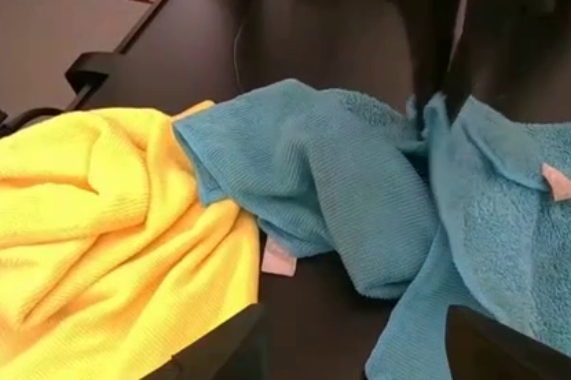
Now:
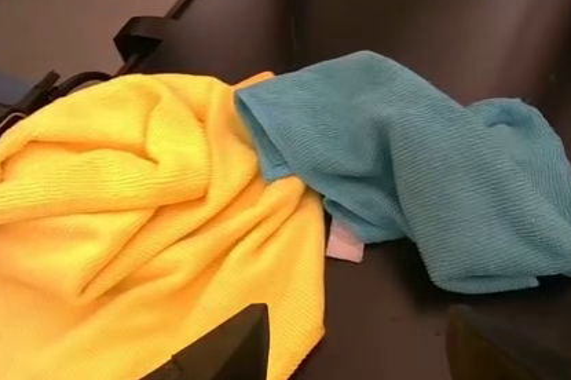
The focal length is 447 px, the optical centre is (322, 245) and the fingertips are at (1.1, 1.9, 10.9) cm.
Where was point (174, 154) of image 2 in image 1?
[114, 185]
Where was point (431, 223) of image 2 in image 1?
[350, 236]
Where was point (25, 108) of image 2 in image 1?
out of view
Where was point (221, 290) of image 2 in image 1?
[160, 310]
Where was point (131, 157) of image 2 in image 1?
[73, 189]
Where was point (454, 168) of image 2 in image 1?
[367, 185]
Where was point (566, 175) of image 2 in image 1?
[480, 187]
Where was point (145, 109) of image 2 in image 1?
[86, 143]
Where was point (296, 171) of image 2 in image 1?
[229, 194]
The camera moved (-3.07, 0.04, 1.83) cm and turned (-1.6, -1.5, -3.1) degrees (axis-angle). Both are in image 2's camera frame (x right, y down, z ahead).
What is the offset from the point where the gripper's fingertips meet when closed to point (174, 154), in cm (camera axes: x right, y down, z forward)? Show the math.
In image 1: (114, 185)
Lens distortion: small
With the camera's turn undone = (114, 185) rotated by (1.6, 1.5, 3.1) degrees = (131, 162)
Parallax in x = 131 - 174 = -43 px
Pixels from centre = 131 - 322 = -191 px
Depth = (focal length × move right - pixels from centre × move ahead) / parallax = (447 × (-3.07) - (-191) × 1.83) / (-43) = (-1372.29 - (-349.53)) / (-43) = -1022.76 / (-43) = 23.8 cm
Right of the camera = (x - centre x) × depth / focal length = (174 - 322) × 23.8 / 447 = -7.9 cm
Down from the camera = (y - centre y) × depth / focal length = (154 - 245) × 23.8 / 447 = -4.8 cm
From the fingertips = (right, down, depth) - fingertips = (-7.9, -4.8, 23.8) - (1.1, 1.9, 10.9) = (-9.0, -6.7, 12.9) cm
Between the fingers? no
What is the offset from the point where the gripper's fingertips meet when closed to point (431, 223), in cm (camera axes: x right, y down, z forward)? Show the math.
In image 1: (350, 236)
Lens distortion: small
With the camera's turn undone = (350, 236) rotated by (1.6, 1.5, 3.1) degrees = (363, 225)
Parallax in x = 363 - 431 = -68 px
Pixels from centre = 363 - 322 = 41 px
Depth = (focal length × move right - pixels from centre × move ahead) / parallax = (447 × (-3.07) - 41 × 1.83) / (-68) = (-1372.29 - 75.03) / (-68) = -1447.32 / (-68) = 21.3 cm
Right of the camera = (x - centre x) × depth / focal length = (431 - 322) × 21.3 / 447 = 5.2 cm
Down from the camera = (y - centre y) × depth / focal length = (223 - 245) × 21.3 / 447 = -1.0 cm
From the fingertips = (right, down, depth) - fingertips = (5.2, -1.0, 21.3) - (1.1, 1.9, 10.9) = (4.1, -2.9, 10.4) cm
Between the fingers? no
